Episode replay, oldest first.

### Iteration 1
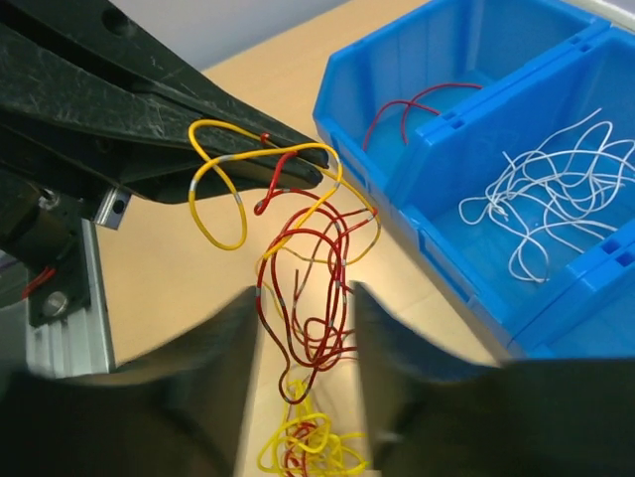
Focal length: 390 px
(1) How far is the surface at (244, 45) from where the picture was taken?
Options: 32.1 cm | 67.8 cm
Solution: 67.8 cm
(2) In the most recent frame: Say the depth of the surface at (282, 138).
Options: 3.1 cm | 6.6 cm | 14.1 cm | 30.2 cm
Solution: 14.1 cm

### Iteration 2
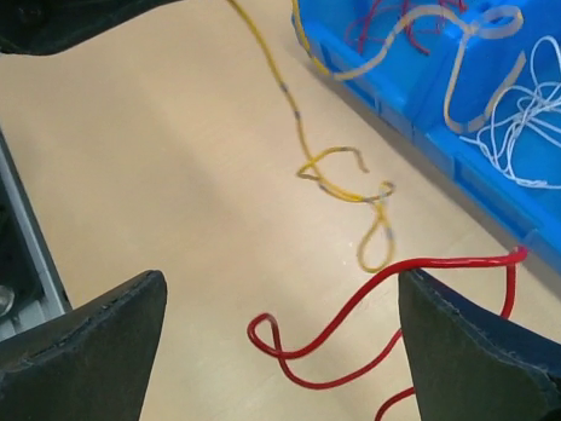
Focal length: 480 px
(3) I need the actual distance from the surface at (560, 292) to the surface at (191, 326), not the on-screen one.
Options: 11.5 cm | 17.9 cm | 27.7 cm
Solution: 27.7 cm
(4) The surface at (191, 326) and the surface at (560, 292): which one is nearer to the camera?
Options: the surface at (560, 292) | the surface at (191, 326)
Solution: the surface at (560, 292)

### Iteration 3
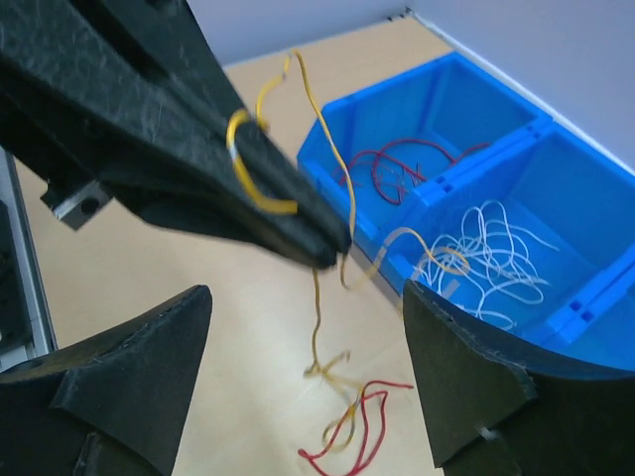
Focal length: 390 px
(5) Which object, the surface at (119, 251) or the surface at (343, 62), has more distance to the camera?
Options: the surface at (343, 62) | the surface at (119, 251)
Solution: the surface at (343, 62)
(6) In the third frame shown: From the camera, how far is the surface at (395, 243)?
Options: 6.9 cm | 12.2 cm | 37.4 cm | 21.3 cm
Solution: 37.4 cm

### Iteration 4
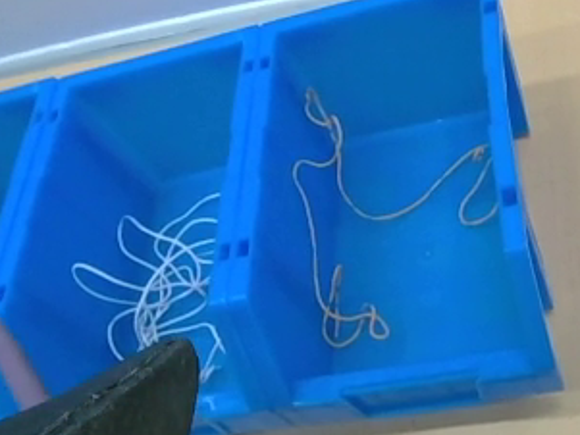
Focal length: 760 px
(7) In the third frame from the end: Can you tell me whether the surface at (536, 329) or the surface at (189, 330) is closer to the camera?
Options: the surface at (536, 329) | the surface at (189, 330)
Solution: the surface at (536, 329)

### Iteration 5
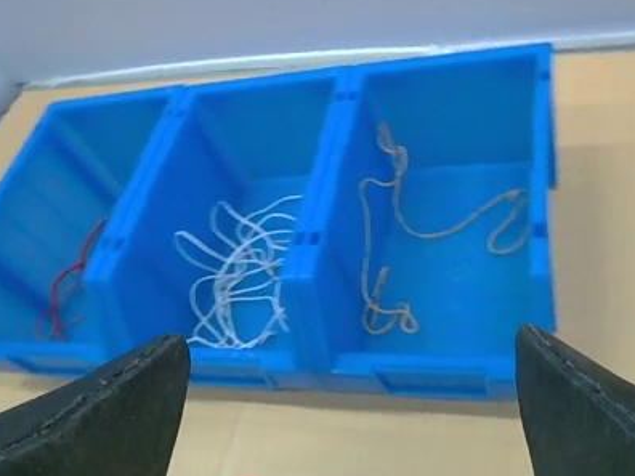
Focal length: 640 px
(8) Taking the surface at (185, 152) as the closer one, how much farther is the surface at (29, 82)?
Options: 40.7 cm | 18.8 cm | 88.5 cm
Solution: 40.7 cm

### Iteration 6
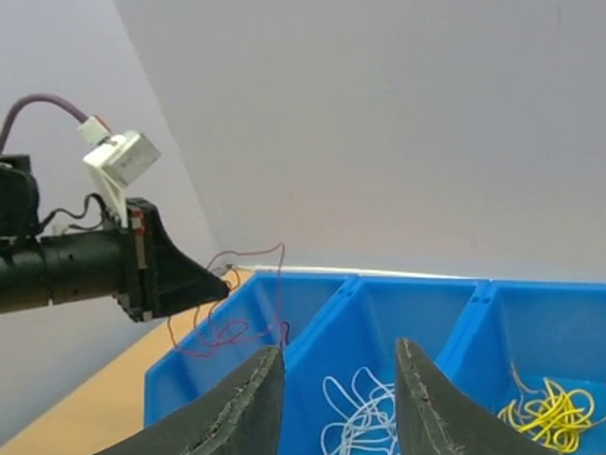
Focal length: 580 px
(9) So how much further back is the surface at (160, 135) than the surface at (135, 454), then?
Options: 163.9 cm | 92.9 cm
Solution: 92.9 cm
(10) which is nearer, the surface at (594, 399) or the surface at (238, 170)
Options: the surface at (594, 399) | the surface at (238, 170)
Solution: the surface at (594, 399)
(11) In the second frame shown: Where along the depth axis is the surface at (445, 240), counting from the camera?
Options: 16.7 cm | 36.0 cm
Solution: 36.0 cm
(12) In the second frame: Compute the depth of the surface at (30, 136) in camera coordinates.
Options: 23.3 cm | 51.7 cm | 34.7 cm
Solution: 51.7 cm
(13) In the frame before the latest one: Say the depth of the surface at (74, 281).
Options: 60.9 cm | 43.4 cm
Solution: 60.9 cm
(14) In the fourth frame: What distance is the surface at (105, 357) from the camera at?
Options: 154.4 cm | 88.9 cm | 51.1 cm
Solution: 51.1 cm
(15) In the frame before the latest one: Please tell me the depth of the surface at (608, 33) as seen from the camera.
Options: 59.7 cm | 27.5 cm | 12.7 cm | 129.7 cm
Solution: 59.7 cm
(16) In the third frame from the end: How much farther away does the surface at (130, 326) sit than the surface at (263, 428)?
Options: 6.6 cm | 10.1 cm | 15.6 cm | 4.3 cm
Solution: 10.1 cm
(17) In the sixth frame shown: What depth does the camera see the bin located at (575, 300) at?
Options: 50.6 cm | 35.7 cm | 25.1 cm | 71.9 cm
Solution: 50.6 cm
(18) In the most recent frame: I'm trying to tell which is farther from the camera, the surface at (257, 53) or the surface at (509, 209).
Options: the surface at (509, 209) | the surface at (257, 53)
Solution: the surface at (257, 53)
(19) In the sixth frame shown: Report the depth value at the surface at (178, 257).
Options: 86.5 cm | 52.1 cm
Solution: 52.1 cm
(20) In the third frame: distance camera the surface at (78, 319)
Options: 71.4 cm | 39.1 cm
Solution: 39.1 cm
